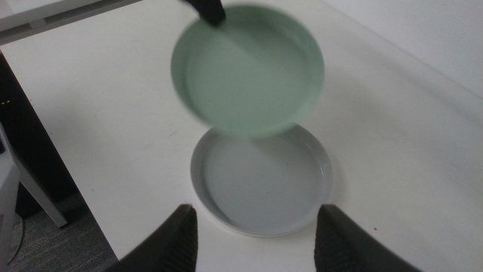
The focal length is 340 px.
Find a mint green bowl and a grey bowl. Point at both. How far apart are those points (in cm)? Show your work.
Mint green bowl: pixel (249, 72), depth ≈ 43.5 cm
Grey bowl: pixel (260, 185), depth ≈ 44.7 cm
Gap across the image ≈ 14.7 cm
Depth gap = 44.7 - 43.5 = 1.2 cm
Straight-line distance = √(gap across the image² + depth gap²) = √(14.7² + 1.2²) = 14.7 cm
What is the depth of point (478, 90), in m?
0.561
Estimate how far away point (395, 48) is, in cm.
62.6
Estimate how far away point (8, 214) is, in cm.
40.9
